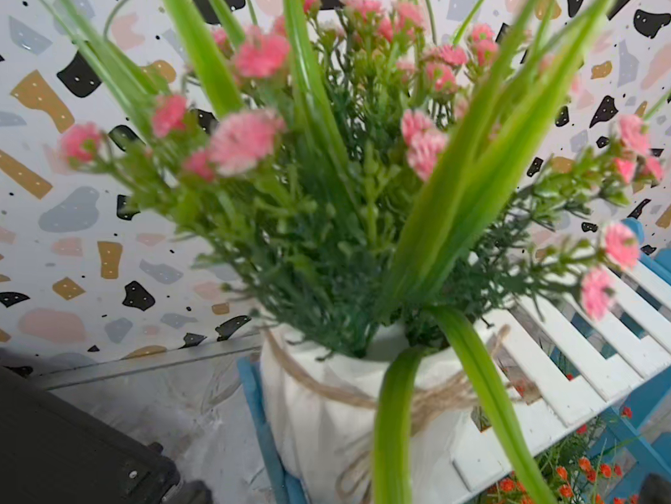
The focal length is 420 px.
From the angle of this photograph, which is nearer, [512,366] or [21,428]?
[512,366]

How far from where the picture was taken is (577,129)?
528 millimetres

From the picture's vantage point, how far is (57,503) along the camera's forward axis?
401 millimetres

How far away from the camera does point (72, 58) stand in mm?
387

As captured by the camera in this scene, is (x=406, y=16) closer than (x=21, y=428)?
Yes

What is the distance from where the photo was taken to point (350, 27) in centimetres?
11.9

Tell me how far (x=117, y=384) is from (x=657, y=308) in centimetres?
57.0

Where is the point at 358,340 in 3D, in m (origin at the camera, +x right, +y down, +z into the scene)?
(0.008, 0.024, 0.120)

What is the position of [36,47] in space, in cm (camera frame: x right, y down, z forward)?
(-22.0, -14.7, 38.1)

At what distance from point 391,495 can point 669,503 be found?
2.18 inches

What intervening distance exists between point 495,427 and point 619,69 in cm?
58.4

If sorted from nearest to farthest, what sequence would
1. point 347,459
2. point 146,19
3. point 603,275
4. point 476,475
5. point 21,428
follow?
1. point 603,275
2. point 347,459
3. point 476,475
4. point 146,19
5. point 21,428

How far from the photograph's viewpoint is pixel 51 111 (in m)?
0.41

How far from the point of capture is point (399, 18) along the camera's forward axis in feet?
0.36

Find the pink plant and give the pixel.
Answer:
[354,185]

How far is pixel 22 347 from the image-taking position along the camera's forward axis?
1.781 feet

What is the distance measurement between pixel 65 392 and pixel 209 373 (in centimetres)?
15.1

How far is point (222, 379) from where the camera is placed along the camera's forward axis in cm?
54.8
